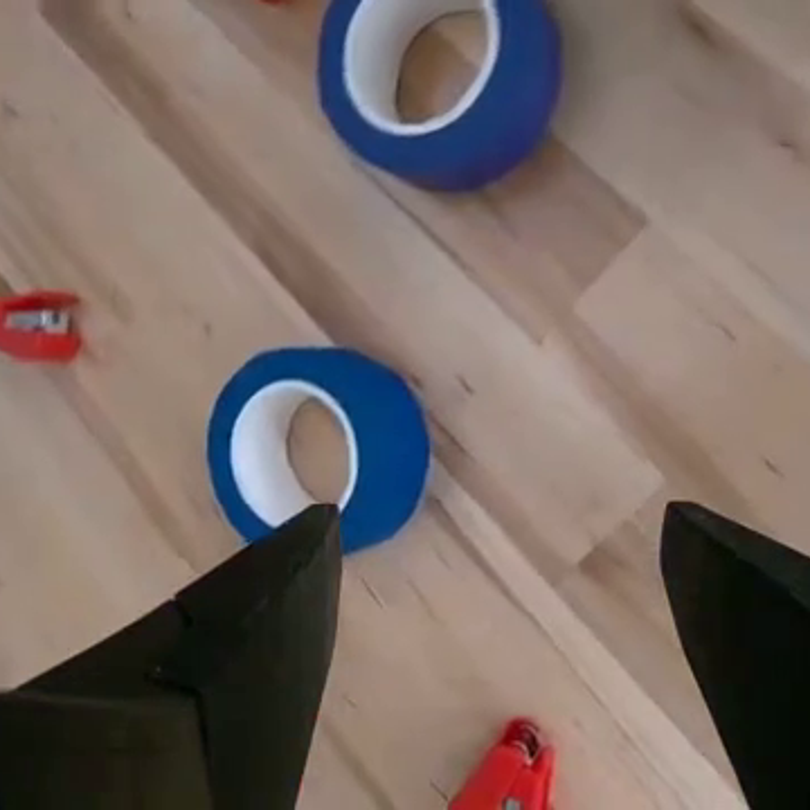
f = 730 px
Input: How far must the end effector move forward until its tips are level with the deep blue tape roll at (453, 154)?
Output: 95 millimetres
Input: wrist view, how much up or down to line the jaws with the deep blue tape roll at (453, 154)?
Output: up: 51 millimetres
